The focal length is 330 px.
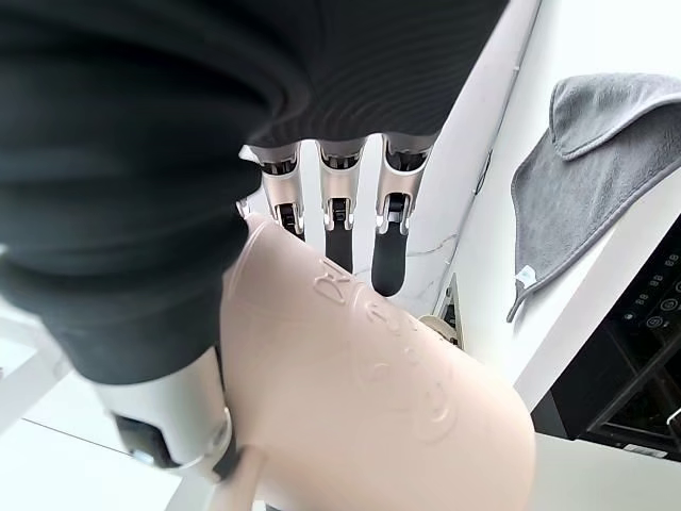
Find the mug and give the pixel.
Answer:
[371, 395]

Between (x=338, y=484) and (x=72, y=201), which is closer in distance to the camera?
(x=72, y=201)

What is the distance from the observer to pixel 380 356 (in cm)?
10.6

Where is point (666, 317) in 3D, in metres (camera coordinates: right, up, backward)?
(0.365, -0.049, -0.354)

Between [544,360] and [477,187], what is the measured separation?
1.421ft

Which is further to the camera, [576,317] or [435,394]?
[576,317]

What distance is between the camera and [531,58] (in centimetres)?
48.0

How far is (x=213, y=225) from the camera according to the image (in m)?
0.061

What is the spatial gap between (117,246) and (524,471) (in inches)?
5.43

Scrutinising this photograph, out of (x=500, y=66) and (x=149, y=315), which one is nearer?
(x=149, y=315)

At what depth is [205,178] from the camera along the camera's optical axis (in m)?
0.056

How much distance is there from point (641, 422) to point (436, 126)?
23.59 inches

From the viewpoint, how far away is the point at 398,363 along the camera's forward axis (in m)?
0.108

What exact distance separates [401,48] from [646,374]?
1.766 feet

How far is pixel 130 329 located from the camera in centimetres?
6.2

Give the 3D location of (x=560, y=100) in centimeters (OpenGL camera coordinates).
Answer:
(21.7, 15.7, -30.8)

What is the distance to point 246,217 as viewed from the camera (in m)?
0.112

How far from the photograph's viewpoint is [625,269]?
0.251 m
